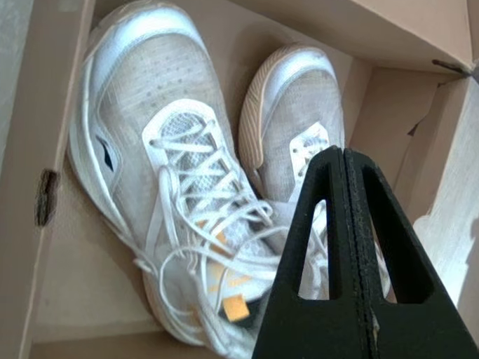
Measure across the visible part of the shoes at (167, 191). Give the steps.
True size ≈ 9.6 cm
Endpoints: (105, 218), (238, 162)
Apparent size = √((238 − 105)² + (218 − 162)²) = 144 px
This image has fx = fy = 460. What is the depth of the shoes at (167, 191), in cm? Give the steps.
Depth = focal length × true size / apparent size = 460 × 9.6 / 144 = 30.7 cm
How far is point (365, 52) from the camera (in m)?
0.41
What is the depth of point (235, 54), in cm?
36.1
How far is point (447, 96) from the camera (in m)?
0.40
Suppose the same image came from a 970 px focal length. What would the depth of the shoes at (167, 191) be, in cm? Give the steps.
Depth = focal length × true size / apparent size = 970 × 9.6 / 144 = 64.7 cm
